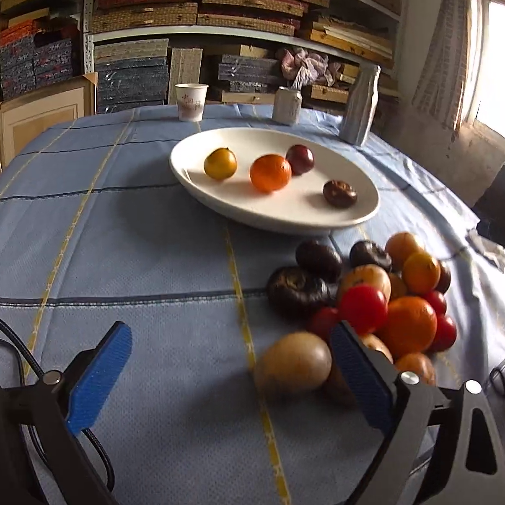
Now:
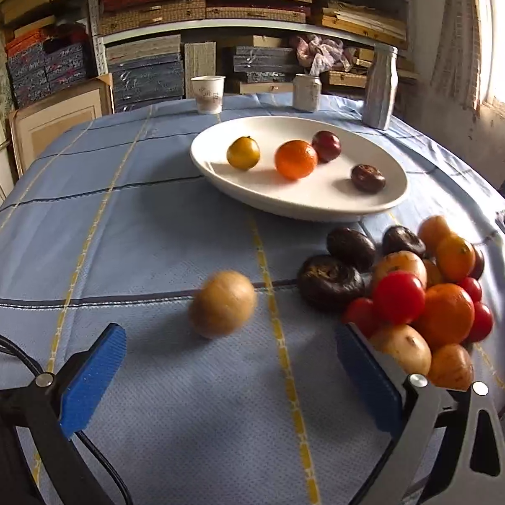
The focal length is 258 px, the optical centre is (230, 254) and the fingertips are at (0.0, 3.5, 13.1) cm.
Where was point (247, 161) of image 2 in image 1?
[224, 172]
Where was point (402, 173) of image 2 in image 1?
[374, 190]
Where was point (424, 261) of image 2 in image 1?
[390, 275]
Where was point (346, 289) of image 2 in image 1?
[312, 299]
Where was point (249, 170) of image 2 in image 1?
[224, 181]
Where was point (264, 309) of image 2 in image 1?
[234, 315]
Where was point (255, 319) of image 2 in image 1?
[225, 324]
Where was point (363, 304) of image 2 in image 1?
[328, 313]
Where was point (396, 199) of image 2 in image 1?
[366, 215]
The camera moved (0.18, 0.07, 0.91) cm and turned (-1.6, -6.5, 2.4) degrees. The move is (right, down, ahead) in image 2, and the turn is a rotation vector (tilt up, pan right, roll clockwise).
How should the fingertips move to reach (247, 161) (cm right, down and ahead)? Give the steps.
Same point in image 1: (224, 172)
Lens distortion: small
With the camera's turn undone = (224, 172) rotated by (1.6, 6.5, -2.4) degrees = (250, 163)
Disparity in x = 250 - 247 = 3 px, too small to triangulate
Estimated depth ~ 26.5 cm
Right of the camera ~ 1.9 cm
Down from the camera ~ -10.0 cm
Offset = (right, down, depth) - fingertips = (1.9, -10.0, 26.5) - (0.0, 3.5, 13.1) = (1.9, -13.5, 13.4) cm
Between the fingers? no
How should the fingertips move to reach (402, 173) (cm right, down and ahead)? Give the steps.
Same point in image 1: (374, 190)
Lens distortion: too large to triangulate
Estimated depth ~ 24.1 cm
Right of the camera ~ 20.1 cm
Down from the camera ~ -9.5 cm
Offset = (right, down, depth) - fingertips = (20.1, -9.5, 24.1) - (0.0, 3.5, 13.1) = (20.1, -13.0, 11.0) cm
Between the fingers? no
